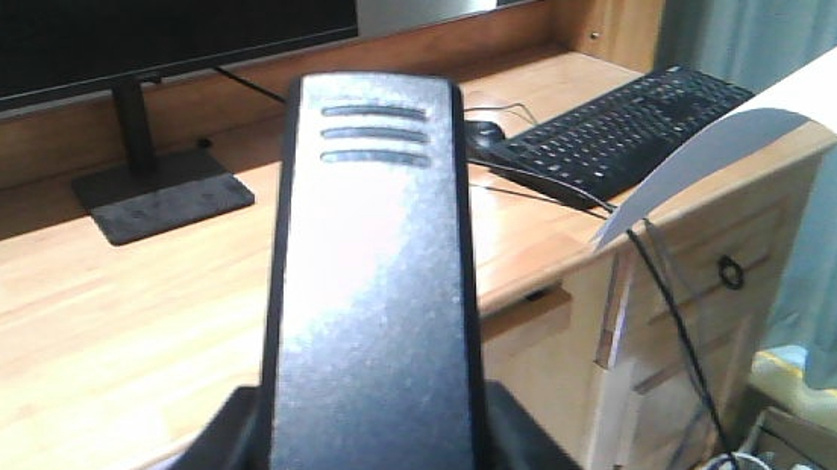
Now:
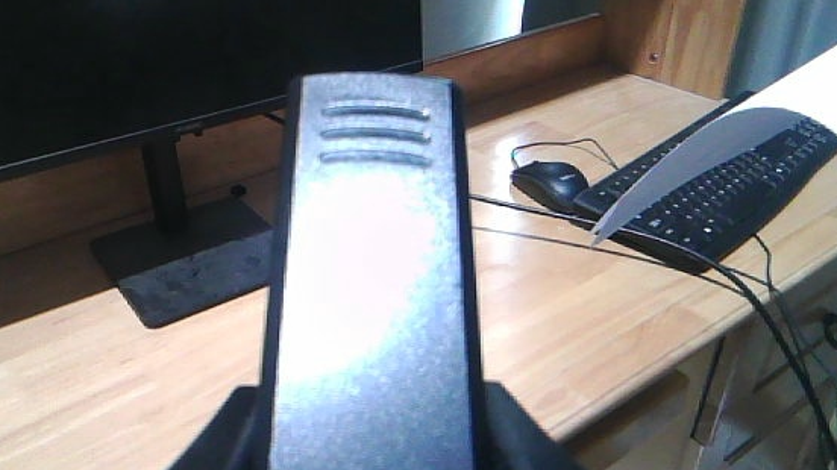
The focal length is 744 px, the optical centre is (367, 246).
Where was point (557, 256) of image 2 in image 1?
hidden
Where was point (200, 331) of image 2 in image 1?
[156, 248]
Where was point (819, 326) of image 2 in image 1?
[715, 268]
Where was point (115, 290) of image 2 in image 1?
[89, 217]
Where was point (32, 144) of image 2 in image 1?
[14, 84]
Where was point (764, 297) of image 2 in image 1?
[639, 229]
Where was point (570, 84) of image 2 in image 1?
[517, 60]
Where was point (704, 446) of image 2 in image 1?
[606, 370]
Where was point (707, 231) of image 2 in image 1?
[598, 175]
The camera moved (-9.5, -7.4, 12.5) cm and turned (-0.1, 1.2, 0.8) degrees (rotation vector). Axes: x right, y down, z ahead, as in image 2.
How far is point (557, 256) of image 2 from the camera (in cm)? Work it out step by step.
Same point in image 1: hidden, so can't triangulate
Depth by eye: about 78.1 cm
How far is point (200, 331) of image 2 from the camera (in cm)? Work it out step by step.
Same point in image 1: (156, 248)
Lens distortion: small
Without the rotation = (156, 248) rotated by (0.1, -1.2, -0.8) degrees = (139, 250)
Disparity in y = 250 - 331 = -81 px
Pixels from centre = 250 - 246 = 4 px
Depth = (focal length * move down - pixels from centre * move ahead) / disparity = (744 * (-7.4) - 4 * 12.5) / (-81) = (-5505.6 - 50) / (-81) = -5555.6 / (-81) = 68.6 cm
